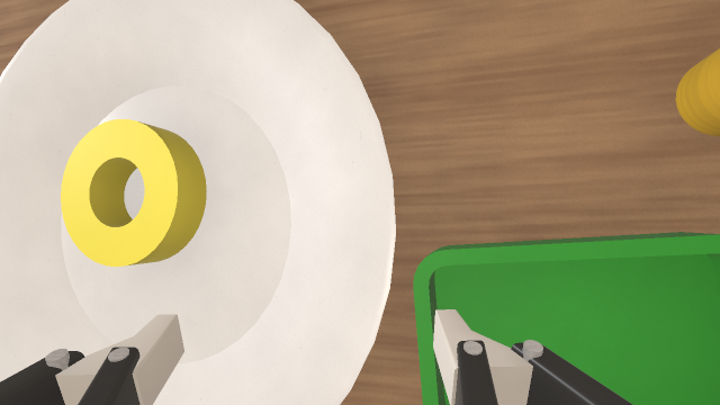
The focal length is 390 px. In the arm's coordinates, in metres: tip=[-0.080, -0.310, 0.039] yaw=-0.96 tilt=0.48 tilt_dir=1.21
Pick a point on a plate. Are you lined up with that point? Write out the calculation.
Plate: pixel (268, 214)
Where the gripper would land: (344, 306)
Offset right in the image ~ -0.040 m
Offset up in the image ~ 0.037 m
Image right, in the arm's axes = (cos(yaw), sin(yaw)) = (cos(-0.96), sin(-0.96)) = (0.574, -0.819)
Image up, in the arm's axes = (-sin(yaw), cos(yaw)) = (0.819, 0.574)
Move = offset right * image right + offset up * image up = -0.040 * (0.574, -0.819) + 0.037 * (0.819, 0.574) = (0.007, 0.054) m
Target = tip + move = (-0.080, -0.310) + (0.007, 0.054) = (-0.073, -0.256) m
Length of the move = sqrt(0.007**2 + 0.054**2) = 0.054 m
Lined up (within 0.02 m)? 0.054 >= 0.02, so no
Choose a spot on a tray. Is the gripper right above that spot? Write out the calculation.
Tray: pixel (587, 308)
Where the gripper would land: (344, 306)
Offset right in the image ~ 0.088 m
Offset up in the image ~ 0.000 m
Image right, in the arm's axes = (cos(yaw), sin(yaw)) = (cos(-0.96), sin(-0.96)) = (0.574, -0.819)
Image up, in the arm's axes = (-sin(yaw), cos(yaw)) = (0.819, 0.574)
Move = offset right * image right + offset up * image up = 0.088 * (0.574, -0.819) + 0.000 * (0.819, 0.574) = (0.051, -0.072) m
Target = tip + move = (-0.080, -0.310) + (0.051, -0.072) = (-0.029, -0.382) m
Length of the move = sqrt(0.051**2 + (-0.072)**2) = 0.088 m
Lined up (within 0.02 m)? 0.088 >= 0.02, so no
